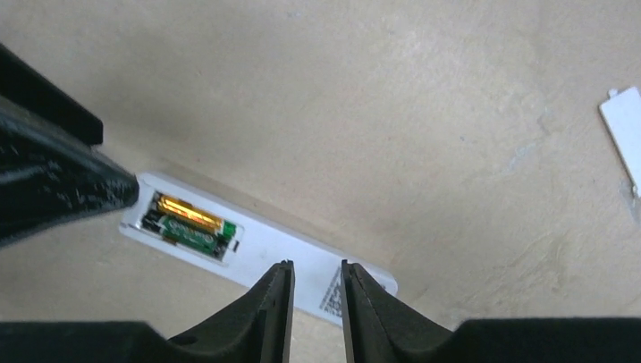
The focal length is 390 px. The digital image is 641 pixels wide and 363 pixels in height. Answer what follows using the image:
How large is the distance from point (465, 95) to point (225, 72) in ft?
0.45

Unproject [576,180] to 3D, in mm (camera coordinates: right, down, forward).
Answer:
(152, -1, 228)

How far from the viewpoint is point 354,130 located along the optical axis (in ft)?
0.73

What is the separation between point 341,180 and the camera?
8.76 inches

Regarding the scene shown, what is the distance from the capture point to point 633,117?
0.23m

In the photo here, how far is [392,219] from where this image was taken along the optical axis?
22.5cm

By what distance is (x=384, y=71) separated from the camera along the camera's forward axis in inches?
8.67

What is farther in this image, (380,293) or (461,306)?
(461,306)

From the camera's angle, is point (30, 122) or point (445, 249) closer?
point (30, 122)

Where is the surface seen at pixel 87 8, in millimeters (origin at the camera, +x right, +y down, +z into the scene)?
(-126, -93, 212)

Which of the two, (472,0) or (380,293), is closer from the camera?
(380,293)

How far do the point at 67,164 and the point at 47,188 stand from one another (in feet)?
0.03

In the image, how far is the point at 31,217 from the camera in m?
0.13

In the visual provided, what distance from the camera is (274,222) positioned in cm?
21.5

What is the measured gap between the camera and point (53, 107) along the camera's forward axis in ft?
0.51

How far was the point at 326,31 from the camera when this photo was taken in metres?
0.22

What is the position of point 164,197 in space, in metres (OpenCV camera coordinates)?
(-0.081, 0.008, 0.201)

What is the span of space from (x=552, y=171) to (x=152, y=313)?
25.0 centimetres

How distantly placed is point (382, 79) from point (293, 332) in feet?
0.51

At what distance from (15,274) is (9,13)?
14.3cm

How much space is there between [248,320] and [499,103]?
0.647 ft
